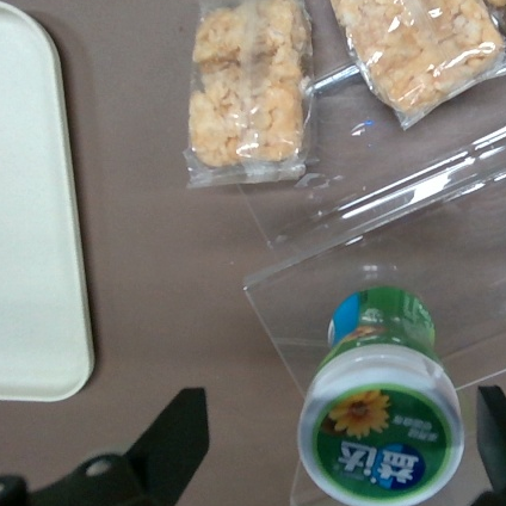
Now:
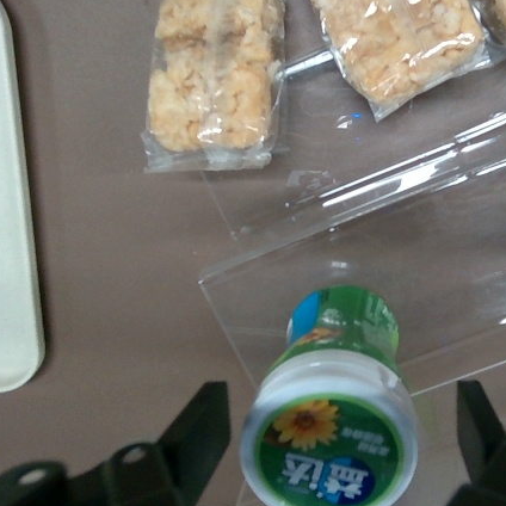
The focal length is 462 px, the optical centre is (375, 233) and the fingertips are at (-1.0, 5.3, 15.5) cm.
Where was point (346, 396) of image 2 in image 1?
[395, 386]
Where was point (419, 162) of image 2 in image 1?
[445, 167]
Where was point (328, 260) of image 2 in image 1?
[363, 264]
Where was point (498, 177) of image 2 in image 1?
out of view
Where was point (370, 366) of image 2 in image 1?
[415, 359]
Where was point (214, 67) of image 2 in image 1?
[249, 86]
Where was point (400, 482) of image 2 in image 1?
[448, 467]
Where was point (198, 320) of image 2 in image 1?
[240, 326]
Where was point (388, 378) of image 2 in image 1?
[433, 369]
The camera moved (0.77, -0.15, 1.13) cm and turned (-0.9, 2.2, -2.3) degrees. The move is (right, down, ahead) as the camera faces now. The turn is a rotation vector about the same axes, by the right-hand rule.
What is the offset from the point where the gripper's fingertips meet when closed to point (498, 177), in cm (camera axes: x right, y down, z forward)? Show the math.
In image 1: out of view, so can't triangulate
Depth ≈ 28.0 cm
Right of the camera = (x - centre x) × depth / focal length = (498 - 375) × 28.0 / 462 = 7.5 cm
Down from the camera = (y - centre y) × depth / focal length = (177 - 233) × 28.0 / 462 = -3.4 cm
From the fingertips = (right, down, depth) - fingertips = (7.5, -3.4, 28.0) - (-1.0, 5.3, 15.5) = (8.5, -8.7, 12.5) cm
Between the fingers? no
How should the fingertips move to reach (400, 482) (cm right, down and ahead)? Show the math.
In image 1: (448, 467)
Lens distortion: small
Without the rotation = (448, 467) rotated by (0.9, -2.2, 2.3) degrees = (420, 459)
Shift in y = 459 - 482 = -23 px
Pixels from centre = 459 - 233 = 226 px
Depth = (focal length × move down - pixels from centre × move ahead) / shift = (462 × (-0.15) - 226 × 1.13) / (-23) = (-69.3 - 255.38) / (-23) = -324.68 / (-23) = 14.1 cm
Right of the camera = (x - centre x) × depth / focal length = (400 - 375) × 14.1 / 462 = 0.8 cm
Down from the camera = (y - centre y) × depth / focal length = (482 - 233) × 14.1 / 462 = 7.6 cm
From the fingertips = (right, down, depth) - fingertips = (0.8, 7.6, 14.1) - (-1.0, 5.3, 15.5) = (1.8, 2.3, -1.4) cm
Between the fingers? no
